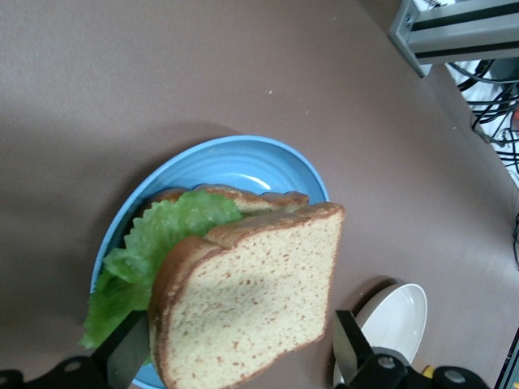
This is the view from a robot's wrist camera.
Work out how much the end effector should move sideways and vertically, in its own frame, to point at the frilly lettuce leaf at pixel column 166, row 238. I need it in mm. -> left: 44, up: 37
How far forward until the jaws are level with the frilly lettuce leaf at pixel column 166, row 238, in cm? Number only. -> 1.9
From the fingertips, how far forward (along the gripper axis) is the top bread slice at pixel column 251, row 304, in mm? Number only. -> 10
